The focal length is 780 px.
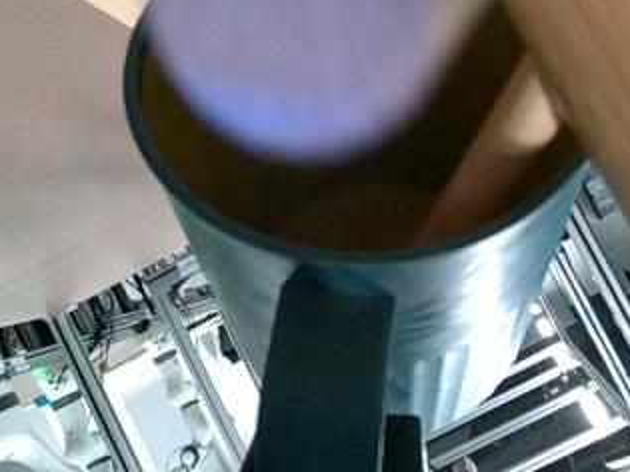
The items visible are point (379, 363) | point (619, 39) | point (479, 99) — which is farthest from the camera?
point (479, 99)

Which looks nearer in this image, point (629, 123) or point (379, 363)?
point (629, 123)

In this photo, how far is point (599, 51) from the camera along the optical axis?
8.8 centimetres

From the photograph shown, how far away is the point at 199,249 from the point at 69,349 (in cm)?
198.8

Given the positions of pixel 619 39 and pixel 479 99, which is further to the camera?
pixel 479 99

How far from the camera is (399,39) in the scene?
9.9 cm

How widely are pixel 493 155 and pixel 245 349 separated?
7.8 cm

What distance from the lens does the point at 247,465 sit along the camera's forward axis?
0.13 meters

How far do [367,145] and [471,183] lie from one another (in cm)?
8.4

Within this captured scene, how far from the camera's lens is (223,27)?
106mm

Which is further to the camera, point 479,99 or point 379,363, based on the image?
point 479,99

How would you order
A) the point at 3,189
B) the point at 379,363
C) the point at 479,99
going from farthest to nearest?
the point at 3,189 → the point at 479,99 → the point at 379,363

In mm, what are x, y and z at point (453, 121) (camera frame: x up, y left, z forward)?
(28, -33, 184)

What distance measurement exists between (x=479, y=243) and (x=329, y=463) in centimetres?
3.7

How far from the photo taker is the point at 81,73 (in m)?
0.66

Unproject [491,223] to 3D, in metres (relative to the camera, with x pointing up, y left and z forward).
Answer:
(0.002, -0.025, 0.107)

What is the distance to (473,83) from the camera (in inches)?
6.53

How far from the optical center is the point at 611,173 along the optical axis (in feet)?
0.31

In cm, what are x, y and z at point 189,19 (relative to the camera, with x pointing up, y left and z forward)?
(3.0, 1.7, 10.7)

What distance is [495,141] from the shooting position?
0.11 metres

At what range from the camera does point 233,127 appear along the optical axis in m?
0.17

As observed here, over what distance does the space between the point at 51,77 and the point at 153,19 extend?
1.806ft

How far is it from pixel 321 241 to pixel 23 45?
1.451 feet
